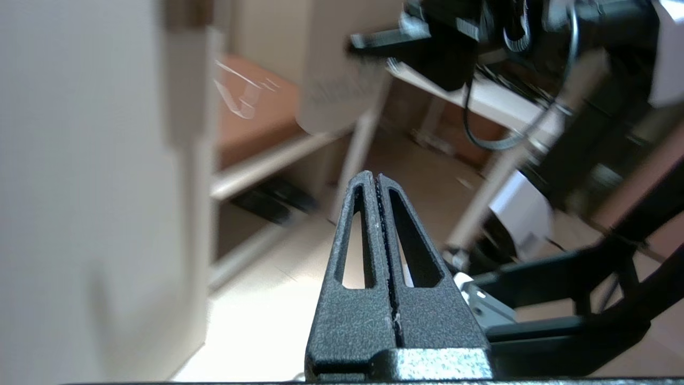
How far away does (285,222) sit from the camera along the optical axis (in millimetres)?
1311

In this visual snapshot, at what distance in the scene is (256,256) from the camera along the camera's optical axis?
1.221 m

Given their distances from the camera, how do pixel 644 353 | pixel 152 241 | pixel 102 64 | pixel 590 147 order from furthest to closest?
pixel 644 353 > pixel 152 241 > pixel 590 147 > pixel 102 64

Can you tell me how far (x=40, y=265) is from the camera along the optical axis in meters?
0.417

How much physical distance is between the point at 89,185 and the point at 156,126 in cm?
10.9

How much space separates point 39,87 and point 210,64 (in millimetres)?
209

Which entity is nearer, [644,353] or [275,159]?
[275,159]

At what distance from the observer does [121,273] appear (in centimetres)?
54.2

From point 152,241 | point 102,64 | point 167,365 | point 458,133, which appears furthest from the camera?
point 458,133

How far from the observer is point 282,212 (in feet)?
4.361

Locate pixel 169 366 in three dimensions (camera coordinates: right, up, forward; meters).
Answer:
(-0.416, -0.389, 0.831)

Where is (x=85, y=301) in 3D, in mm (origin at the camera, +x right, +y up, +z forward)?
(-375, -143, 504)

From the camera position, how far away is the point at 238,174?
898mm

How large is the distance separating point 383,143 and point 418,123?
27.6 cm

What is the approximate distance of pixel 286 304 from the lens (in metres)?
1.148

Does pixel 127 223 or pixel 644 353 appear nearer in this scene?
pixel 127 223

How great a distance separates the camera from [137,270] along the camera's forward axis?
1.875 ft

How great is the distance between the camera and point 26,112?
0.326 m

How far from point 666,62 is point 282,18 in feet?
3.349

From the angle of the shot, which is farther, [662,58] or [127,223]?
[127,223]

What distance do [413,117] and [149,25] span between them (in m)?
1.852

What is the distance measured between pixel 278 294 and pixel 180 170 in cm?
71.8

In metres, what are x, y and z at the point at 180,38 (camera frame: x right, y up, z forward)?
(-0.201, 0.204, 0.427)
